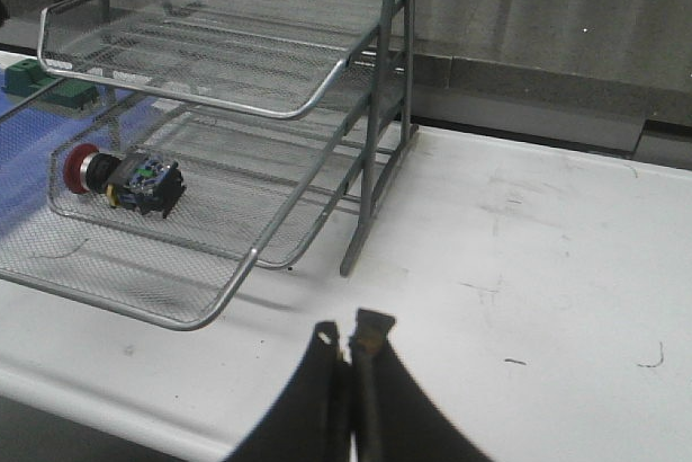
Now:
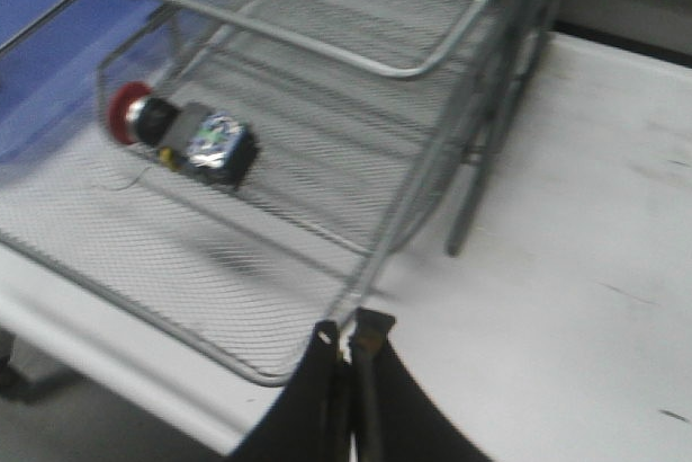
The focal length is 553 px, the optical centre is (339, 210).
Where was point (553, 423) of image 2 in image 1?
[429, 382]
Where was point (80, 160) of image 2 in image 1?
[26, 238]
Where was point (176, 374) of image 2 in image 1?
[112, 384]
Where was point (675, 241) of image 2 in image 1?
[515, 252]
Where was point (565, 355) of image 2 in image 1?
[436, 335]
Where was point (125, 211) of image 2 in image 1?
[66, 271]
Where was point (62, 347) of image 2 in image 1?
[9, 375]
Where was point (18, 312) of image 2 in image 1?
out of view
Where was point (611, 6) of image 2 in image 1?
[452, 101]
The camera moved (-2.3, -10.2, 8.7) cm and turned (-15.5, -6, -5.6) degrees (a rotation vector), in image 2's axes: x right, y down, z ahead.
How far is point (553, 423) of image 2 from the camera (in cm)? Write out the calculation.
Same point in image 1: (429, 382)
Lens distortion: small
Corrected for the turn = (429, 382) rotated by (15.5, 6, 5.6) degrees = (474, 240)
Shift in y = 240 - 423 = -183 px
Pixels from centre = 240 - 210 = 30 px
Depth = (focal length · move down - pixels from centre · move ahead) / shift = (553 · (-10.2) - 30 · 8.7) / (-183) = (-5640.6 - 261) / (-183) = -5901.6 / (-183) = 32.2 cm
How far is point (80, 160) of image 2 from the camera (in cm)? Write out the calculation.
Same point in image 1: (26, 238)
Lens distortion: small
Corrected for the turn = (26, 238) rotated by (15.5, 6, 5.6) degrees = (97, 61)
Shift in y = 61 - 160 = -99 px
Pixels from centre = 61 - 210 = -149 px
Depth = (focal length · move down - pixels from centre · move ahead) / shift = (553 · (-10.2) - (-149) · 8.7) / (-99) = (-5640.6 - (-1296.3)) / (-99) = -4344.3 / (-99) = 43.9 cm
